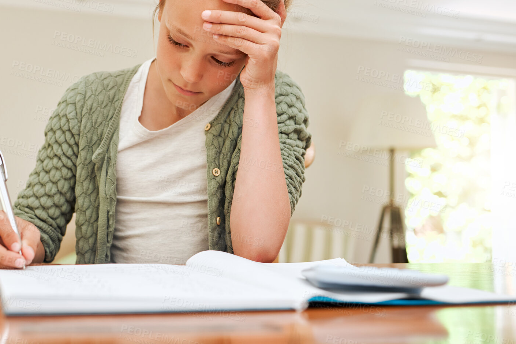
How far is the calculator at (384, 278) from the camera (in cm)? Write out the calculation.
Edges: (302, 275), (446, 283)
Physical span ~ 14.1 cm
Apparent span = sqrt((446 - 302)**2 + (283 - 275)**2) = 144 px
Focal length ~ 490 px
Distance = focal length * physical span / apparent span = 490 * 14.1 / 144 = 48.0 cm
